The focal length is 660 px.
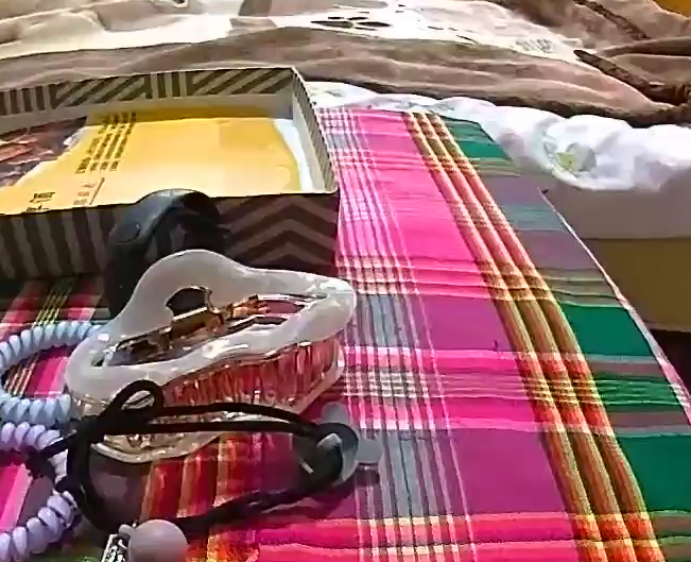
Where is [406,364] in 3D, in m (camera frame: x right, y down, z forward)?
(0.022, 0.030, 0.236)

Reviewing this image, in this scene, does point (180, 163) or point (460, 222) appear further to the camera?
point (180, 163)

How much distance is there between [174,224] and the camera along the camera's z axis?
0.730 feet

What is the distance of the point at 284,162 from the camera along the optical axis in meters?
0.39

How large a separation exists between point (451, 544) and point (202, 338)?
95 millimetres

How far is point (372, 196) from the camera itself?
359 mm

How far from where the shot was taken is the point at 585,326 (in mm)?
269

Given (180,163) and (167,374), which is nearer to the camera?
(167,374)

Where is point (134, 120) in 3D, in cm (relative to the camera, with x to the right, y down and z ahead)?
(-14.7, -12.2, 45.1)

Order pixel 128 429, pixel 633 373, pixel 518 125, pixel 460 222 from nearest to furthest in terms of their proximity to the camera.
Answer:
pixel 128 429, pixel 633 373, pixel 460 222, pixel 518 125

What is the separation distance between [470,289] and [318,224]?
7.1 centimetres

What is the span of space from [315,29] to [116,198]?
2.486 feet

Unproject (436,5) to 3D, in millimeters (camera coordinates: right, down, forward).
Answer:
(238, -652, 1442)

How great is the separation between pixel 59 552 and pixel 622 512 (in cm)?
17.0

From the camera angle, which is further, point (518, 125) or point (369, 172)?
point (518, 125)

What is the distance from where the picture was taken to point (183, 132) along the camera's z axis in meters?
0.43

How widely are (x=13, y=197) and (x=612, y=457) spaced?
32.3 centimetres

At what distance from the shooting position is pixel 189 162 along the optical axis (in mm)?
379

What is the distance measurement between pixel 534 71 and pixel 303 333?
0.89 meters

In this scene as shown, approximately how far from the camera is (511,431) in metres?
0.21

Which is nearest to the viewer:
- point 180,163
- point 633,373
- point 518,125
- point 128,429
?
point 128,429

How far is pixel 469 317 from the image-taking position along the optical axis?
0.27 m

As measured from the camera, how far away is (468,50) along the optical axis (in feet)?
3.31
